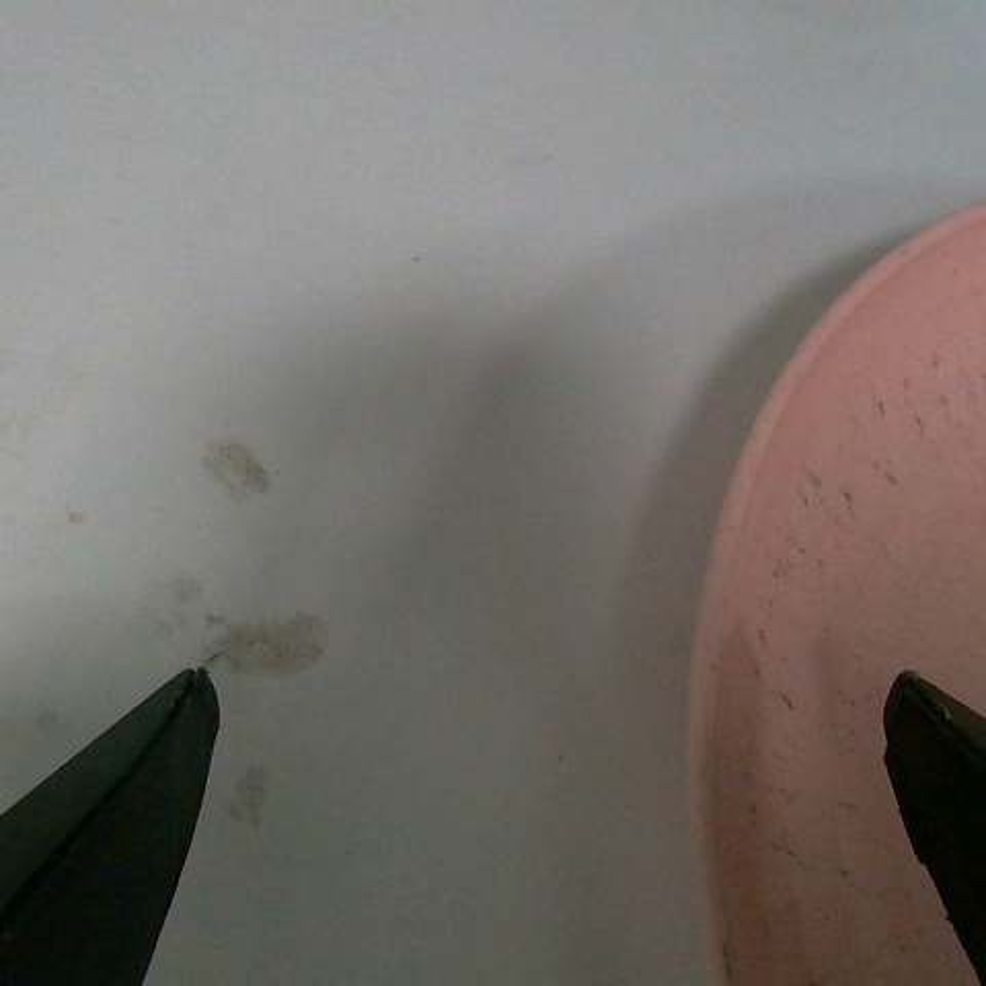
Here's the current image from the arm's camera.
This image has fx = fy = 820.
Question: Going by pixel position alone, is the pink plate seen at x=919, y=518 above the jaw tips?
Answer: yes

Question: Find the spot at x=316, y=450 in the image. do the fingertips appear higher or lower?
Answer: lower

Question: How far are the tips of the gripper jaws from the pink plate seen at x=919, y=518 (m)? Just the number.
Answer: 0.084

